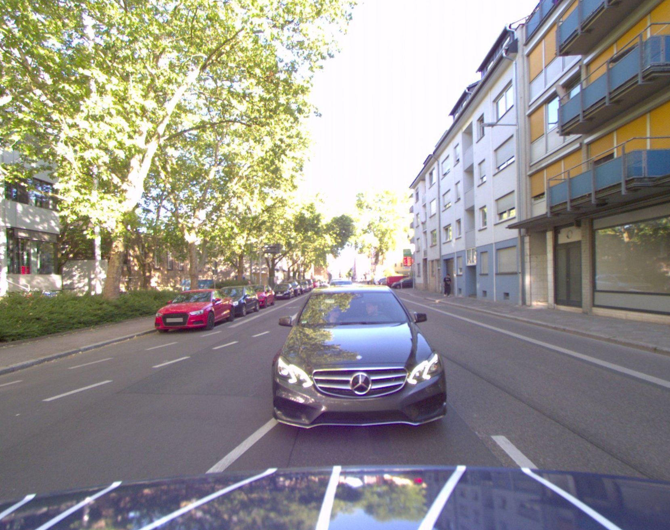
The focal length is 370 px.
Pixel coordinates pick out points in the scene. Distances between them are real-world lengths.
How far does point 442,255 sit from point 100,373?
94.6ft

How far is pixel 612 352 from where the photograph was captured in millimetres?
8088

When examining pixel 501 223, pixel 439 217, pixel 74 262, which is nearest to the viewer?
pixel 501 223

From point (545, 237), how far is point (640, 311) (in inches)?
261

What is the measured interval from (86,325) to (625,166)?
16.7 metres

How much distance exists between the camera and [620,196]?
976cm

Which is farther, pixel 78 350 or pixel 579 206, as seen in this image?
pixel 579 206

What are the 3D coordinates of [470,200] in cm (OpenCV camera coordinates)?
(925, -435, 2510)

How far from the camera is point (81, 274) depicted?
122 ft

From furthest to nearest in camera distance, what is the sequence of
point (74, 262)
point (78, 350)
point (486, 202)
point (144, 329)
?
point (74, 262) > point (486, 202) > point (144, 329) > point (78, 350)

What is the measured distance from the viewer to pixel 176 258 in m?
47.6

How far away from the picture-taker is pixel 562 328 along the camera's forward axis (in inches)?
434

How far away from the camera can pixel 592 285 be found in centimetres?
1273

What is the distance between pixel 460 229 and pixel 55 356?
25.6m

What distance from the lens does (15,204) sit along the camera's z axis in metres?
24.7

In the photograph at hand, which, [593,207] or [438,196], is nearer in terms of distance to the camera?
[593,207]

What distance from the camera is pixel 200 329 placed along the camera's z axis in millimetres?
11940

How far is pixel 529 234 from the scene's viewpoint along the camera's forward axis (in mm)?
16968

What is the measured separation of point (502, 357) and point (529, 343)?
2141 millimetres

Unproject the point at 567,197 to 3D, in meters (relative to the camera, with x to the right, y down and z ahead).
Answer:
(7.53, -2.15, 11.93)

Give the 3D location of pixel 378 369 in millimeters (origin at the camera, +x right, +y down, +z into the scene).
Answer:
(424, 1007, 3482)

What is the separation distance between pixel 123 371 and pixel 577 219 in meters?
15.2

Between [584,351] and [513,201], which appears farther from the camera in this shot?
[513,201]
